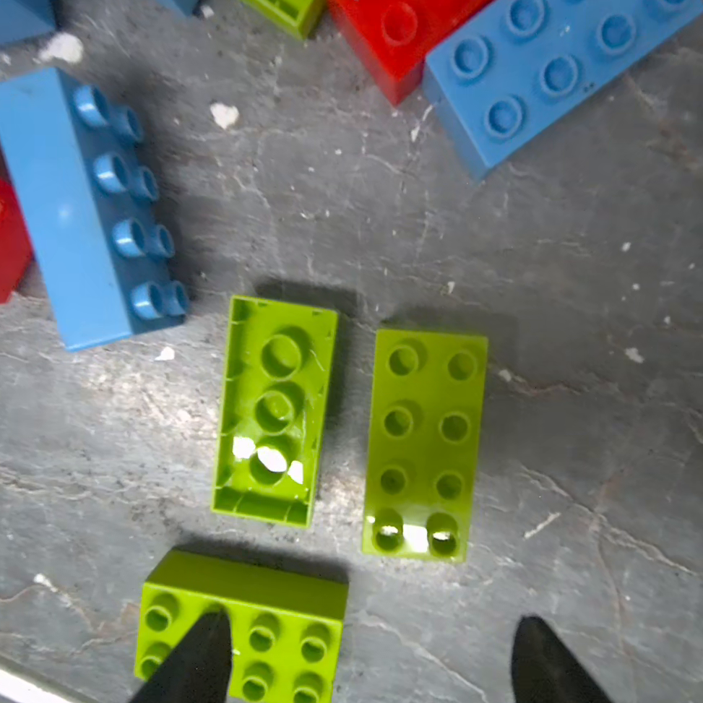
<question>How far should the hand move laterally to line up with the lime green lego at pixel column 430, row 367?</question>
<answer>right by 1.7 cm</answer>
<question>How far forward, along the gripper's axis, is the blue two-by-four studded plastic brick at pixel column 603, row 3 from the tips of the jaws?</question>
<answer>8.5 cm</answer>
<question>Would a move to the left bring the gripper in line with the green brick at pixel column 281, row 339?</question>
<answer>yes</answer>
<question>alignment move for the blue two-by-four studded plastic brick at pixel column 603, row 3?</question>
<answer>right by 6.0 cm, up by 10.8 cm</answer>
